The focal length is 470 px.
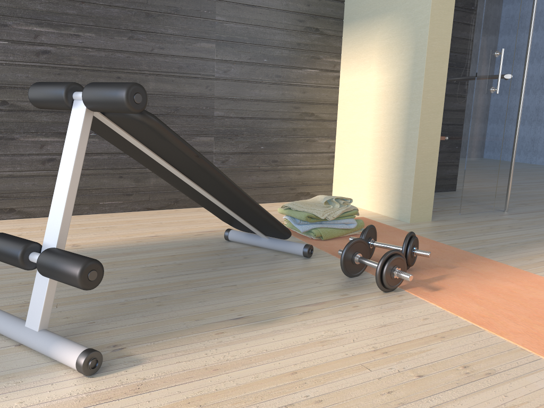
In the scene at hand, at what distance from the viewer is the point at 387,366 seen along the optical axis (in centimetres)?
132

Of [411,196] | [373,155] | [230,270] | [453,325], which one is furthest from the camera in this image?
[373,155]

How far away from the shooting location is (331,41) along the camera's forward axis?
3578 mm

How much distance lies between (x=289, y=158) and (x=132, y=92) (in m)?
2.41

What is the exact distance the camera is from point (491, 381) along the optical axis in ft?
4.15

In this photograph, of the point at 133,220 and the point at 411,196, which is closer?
the point at 133,220

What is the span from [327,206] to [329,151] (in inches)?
44.7

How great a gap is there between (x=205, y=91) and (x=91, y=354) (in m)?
2.29

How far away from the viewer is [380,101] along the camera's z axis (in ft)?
10.8

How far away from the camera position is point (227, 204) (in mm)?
1968

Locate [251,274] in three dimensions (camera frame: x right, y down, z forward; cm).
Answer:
(-9, 30, 201)

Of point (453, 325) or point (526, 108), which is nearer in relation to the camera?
point (453, 325)

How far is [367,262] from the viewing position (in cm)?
195

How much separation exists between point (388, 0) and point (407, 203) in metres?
1.37

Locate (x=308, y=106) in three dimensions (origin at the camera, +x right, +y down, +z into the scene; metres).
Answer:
(0.28, -0.74, 3.59)

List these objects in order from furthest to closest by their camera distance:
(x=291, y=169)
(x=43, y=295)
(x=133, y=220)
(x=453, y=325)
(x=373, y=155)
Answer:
1. (x=291, y=169)
2. (x=373, y=155)
3. (x=133, y=220)
4. (x=453, y=325)
5. (x=43, y=295)

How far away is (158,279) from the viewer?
75.4 inches

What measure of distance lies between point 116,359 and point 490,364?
3.47 ft

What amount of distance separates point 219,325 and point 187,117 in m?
1.95

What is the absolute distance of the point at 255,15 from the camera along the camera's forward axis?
325cm

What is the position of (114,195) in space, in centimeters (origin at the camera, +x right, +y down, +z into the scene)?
(-101, -5, 303)

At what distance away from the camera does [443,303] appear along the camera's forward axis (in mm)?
1781

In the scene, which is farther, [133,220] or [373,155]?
[373,155]
